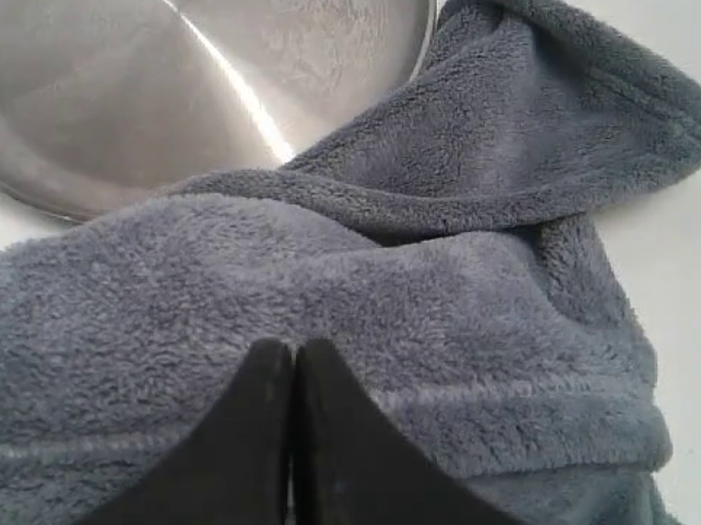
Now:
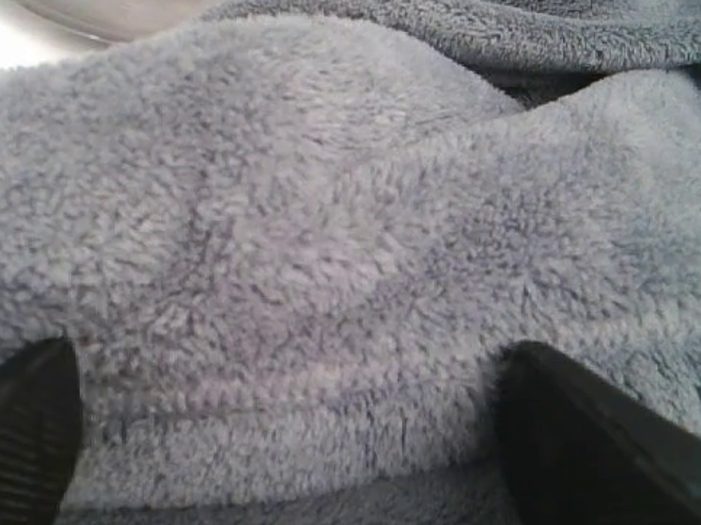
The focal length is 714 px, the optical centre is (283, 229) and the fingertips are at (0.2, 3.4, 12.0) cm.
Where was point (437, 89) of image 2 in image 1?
[323, 240]
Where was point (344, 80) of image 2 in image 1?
[248, 232]
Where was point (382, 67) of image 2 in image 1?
[280, 223]
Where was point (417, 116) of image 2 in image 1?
[304, 256]
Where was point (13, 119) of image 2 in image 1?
[23, 268]
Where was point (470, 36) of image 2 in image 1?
[350, 211]
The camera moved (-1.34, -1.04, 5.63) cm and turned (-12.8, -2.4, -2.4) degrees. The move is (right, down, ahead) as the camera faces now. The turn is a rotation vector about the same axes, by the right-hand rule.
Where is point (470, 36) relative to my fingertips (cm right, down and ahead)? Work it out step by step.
In image 1: (350, 211)
Lens distortion: small
Without the rotation = (350, 211) rotated by (12.8, 2.4, 2.4) degrees = (387, 51)
Disparity in x = 387 - 470 = -83 px
Pixels from centre = 387 - 283 = 104 px
Depth = (focal length * move right - pixels from centre * move ahead) / disparity = (714 * (-1.34) - 104 * 5.63) / (-83) = (-956.76 - 585.52) / (-83) = -1542.28 / (-83) = 18.6 cm
Right of the camera = (x - centre x) * depth / focal length = (470 - 283) * 18.6 / 714 = 4.9 cm
Down from the camera = (y - centre y) * depth / focal length = (36 - 229) * 18.6 / 714 = -5.0 cm
Offset = (right, down, depth) - fingertips = (4.9, -5.0, 18.6) - (0.2, 3.4, 12.0) = (4.7, -8.4, 6.6) cm
Between the fingers? no
